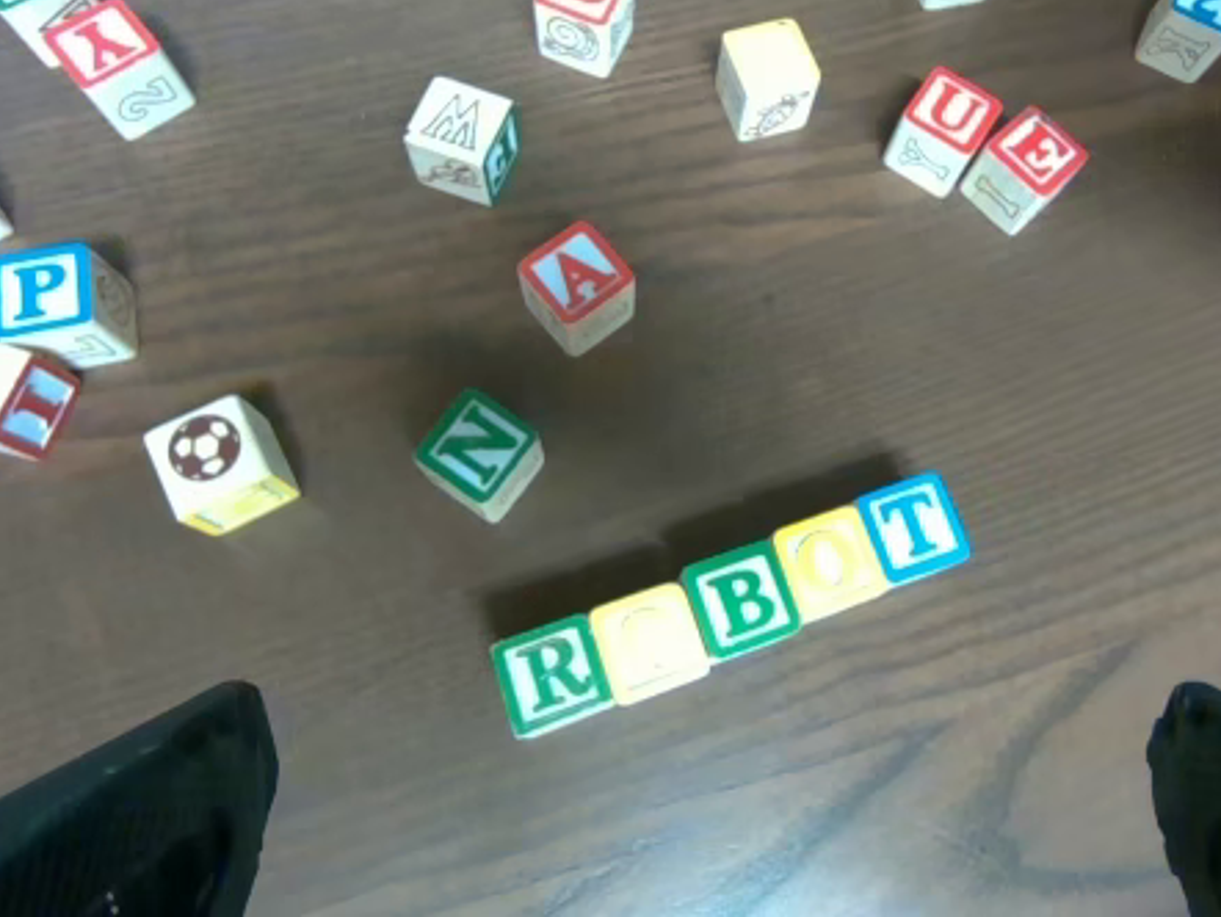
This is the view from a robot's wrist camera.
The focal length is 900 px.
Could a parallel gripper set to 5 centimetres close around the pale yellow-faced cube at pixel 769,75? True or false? True
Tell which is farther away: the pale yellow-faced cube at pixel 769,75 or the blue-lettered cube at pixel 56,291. pale yellow-faced cube
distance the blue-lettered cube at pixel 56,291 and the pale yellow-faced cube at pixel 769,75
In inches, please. 9.9
